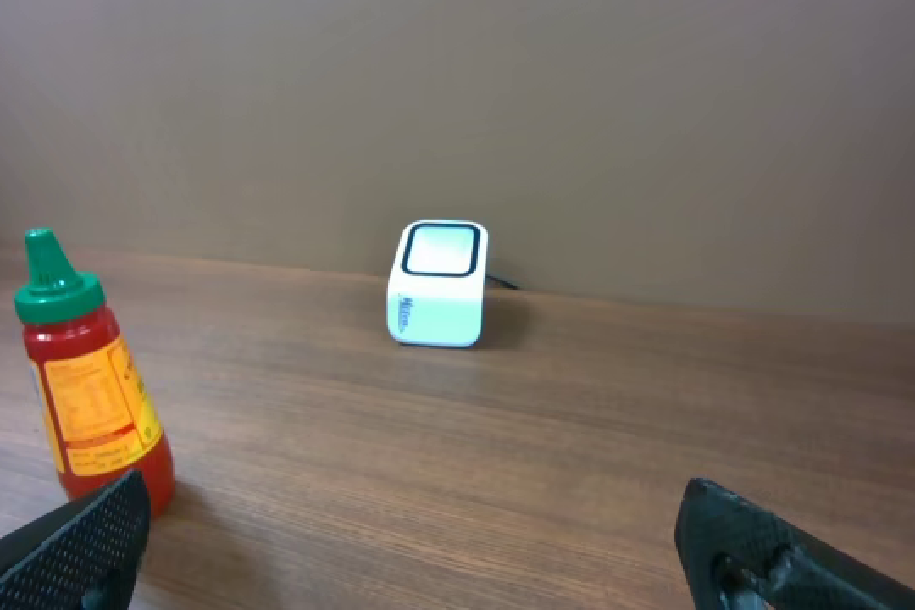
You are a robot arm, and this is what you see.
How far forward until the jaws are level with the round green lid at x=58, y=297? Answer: roughly 17.9 cm
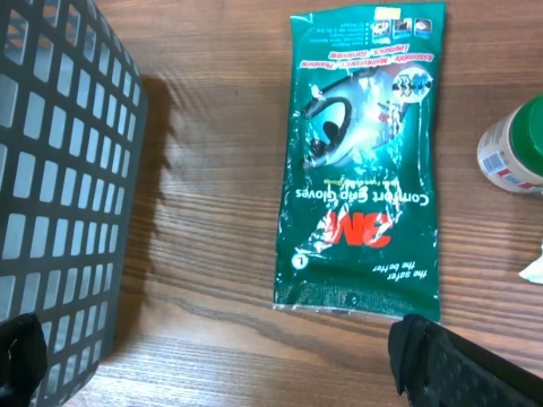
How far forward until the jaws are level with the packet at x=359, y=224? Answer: roughly 21.9 cm
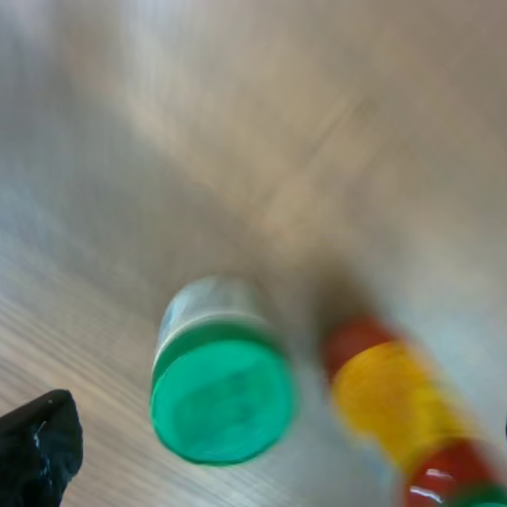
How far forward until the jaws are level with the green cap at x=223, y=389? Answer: roughly 9.0 cm
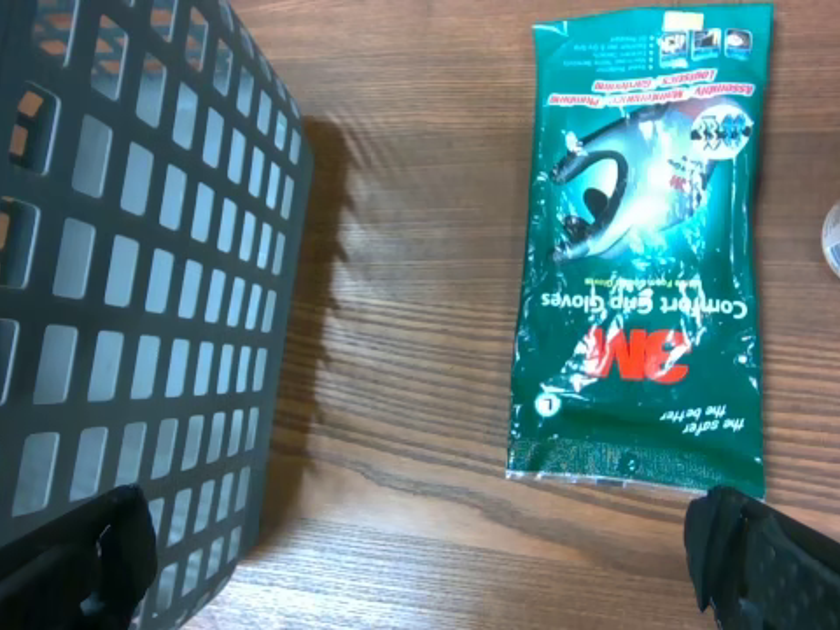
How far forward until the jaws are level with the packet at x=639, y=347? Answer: roughly 21.9 cm
